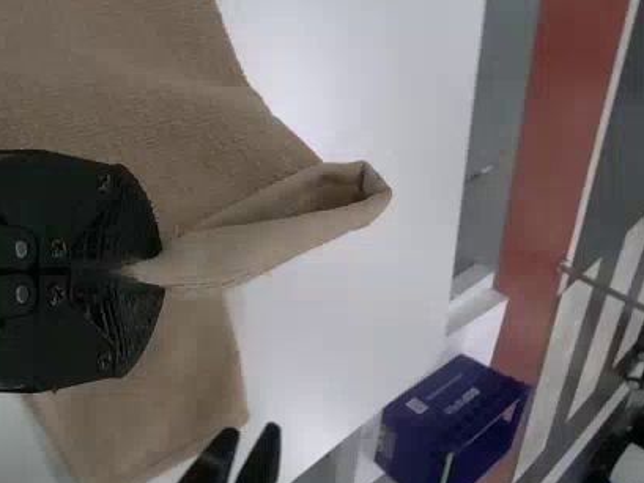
Prompt: Which sits in front relative to the camera, the surface at (462, 387) or the surface at (586, 224)? Reply in plain English.
Response: Looks like the surface at (462, 387).

Prompt: The surface at (240, 22) is how far from the surface at (616, 192) (feet)? A rough figure will do. Reply in plain English.
Response: Approximately 13 feet.

Prompt: What's the depth of the surface at (413, 420) in this frame (feet)? A rough figure will do. Reply in plain English.
Response: About 7 feet.

Prompt: Tell me how far into the scene the surface at (532, 452) sits, measured from the camera. In feet, please. A rough figure will do. Reply in plain English.
Response: Roughly 17 feet.

